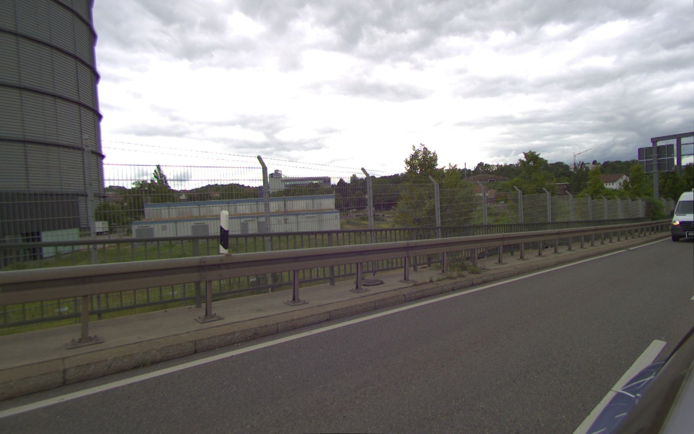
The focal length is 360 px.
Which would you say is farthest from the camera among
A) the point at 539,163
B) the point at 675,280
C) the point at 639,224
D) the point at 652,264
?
the point at 639,224

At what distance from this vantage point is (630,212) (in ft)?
71.0

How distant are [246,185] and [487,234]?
619 centimetres

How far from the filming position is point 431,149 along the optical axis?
481 inches

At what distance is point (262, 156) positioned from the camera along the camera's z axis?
635 centimetres

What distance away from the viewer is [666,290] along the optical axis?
689 cm

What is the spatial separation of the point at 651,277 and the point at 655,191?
79.9ft

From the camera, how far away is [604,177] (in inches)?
852

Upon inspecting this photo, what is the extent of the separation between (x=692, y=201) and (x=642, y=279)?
1714 cm

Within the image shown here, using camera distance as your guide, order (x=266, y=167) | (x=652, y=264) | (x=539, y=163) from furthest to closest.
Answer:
(x=539, y=163) > (x=652, y=264) > (x=266, y=167)

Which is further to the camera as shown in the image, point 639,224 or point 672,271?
point 639,224

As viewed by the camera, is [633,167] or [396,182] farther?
[633,167]

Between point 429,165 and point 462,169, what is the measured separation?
1.27m

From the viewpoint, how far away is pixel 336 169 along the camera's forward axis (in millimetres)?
7190

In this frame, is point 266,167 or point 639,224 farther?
point 639,224

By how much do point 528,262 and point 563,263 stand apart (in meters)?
1.65

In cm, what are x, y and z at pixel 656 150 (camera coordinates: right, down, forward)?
(2532, -483, 2894)

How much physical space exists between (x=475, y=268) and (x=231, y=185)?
18.6 feet

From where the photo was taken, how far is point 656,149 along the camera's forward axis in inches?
1140

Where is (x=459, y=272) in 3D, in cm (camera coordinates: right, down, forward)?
(255, 125, 778)

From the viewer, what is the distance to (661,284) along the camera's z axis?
7.44 meters

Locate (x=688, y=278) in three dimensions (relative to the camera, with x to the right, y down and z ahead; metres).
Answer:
(7.80, 1.42, 8.10)

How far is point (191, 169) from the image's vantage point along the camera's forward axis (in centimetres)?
549
